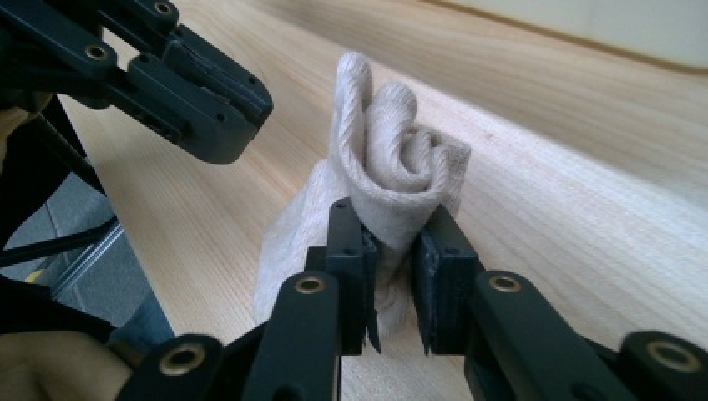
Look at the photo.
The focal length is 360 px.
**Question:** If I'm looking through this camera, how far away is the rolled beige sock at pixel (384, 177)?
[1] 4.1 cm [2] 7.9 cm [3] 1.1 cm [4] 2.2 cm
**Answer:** 2

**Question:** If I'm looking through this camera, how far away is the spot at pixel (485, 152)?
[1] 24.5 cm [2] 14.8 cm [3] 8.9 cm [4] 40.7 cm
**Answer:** 2

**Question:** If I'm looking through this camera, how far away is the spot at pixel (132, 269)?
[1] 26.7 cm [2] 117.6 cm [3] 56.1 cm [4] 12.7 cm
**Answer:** 2

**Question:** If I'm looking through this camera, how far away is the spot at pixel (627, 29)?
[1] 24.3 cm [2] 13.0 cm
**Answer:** 2

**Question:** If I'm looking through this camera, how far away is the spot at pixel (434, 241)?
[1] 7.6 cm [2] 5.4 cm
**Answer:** 1

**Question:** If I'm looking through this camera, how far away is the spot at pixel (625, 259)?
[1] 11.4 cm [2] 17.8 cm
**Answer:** 1

